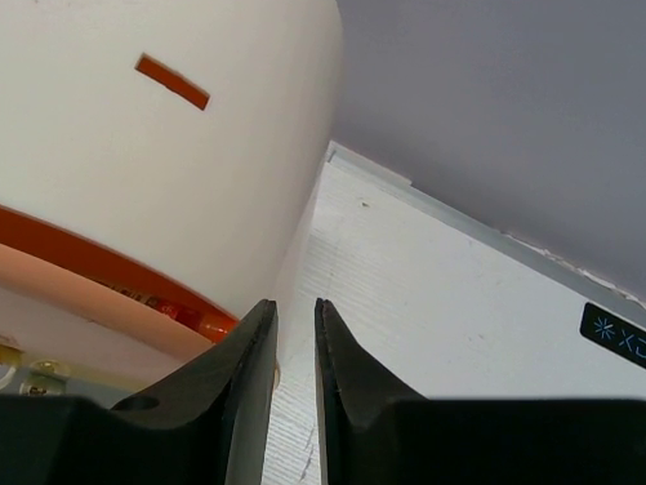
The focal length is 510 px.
The point at (x=433, y=383) sits 0.375 m from the camera.
The point at (x=192, y=346) is at a depth of 0.138 m.
Looking at the point at (x=547, y=186) and the point at (x=213, y=124), what sits nearer the lens is the point at (x=213, y=124).
The vector from the point at (x=359, y=258) to the point at (x=595, y=368) has a length of 0.213 m.
The point at (x=359, y=258) is at a depth of 0.409 m.
The point at (x=595, y=368) has a depth from the camera of 0.409 m.
